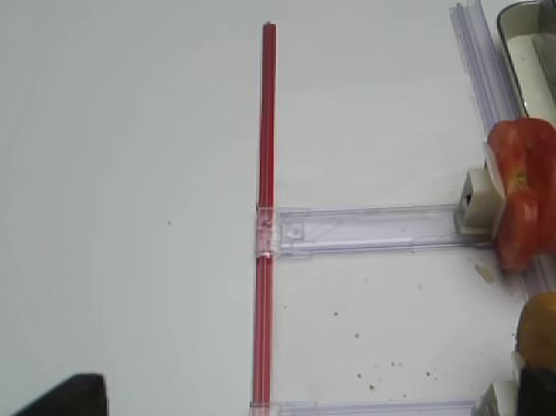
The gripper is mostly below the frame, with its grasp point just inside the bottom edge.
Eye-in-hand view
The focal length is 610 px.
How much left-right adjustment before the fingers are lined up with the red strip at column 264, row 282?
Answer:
2.6cm to the left
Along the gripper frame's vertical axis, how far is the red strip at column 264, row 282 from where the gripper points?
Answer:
7.4cm down
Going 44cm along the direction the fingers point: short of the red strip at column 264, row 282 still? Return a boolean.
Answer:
false
